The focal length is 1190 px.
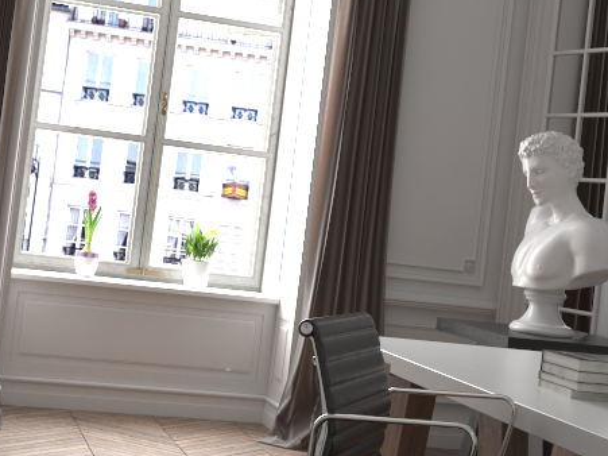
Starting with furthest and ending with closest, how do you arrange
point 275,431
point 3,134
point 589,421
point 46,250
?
point 46,250 > point 275,431 > point 3,134 > point 589,421

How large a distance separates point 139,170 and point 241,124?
117 inches

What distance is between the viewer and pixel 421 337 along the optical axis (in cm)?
650

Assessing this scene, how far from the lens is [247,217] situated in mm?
9747

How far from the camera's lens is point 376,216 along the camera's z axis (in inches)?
248

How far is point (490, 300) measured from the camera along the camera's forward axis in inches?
261

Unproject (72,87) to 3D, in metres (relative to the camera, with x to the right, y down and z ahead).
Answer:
(-1.85, -1.12, 9.39)

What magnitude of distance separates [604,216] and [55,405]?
9.77 ft

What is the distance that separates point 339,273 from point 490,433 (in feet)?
7.60

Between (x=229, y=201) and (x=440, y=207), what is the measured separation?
3481mm

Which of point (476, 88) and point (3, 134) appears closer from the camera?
point (3, 134)

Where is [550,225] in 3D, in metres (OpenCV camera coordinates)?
(1.11, -0.01, 5.44)

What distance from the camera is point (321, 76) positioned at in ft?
20.7

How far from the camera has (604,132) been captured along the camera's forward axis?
602 cm

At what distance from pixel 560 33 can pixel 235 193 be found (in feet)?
13.0

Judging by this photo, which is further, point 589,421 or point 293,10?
point 293,10

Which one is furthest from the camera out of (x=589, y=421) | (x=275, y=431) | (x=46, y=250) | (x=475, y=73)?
(x=46, y=250)

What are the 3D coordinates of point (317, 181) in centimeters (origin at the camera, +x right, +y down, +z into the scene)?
(7, -24, 619)

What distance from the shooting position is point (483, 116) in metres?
6.57

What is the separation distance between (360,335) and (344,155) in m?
3.42

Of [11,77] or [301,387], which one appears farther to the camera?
[301,387]

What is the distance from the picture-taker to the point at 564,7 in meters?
6.34

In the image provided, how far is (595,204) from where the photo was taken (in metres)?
6.03
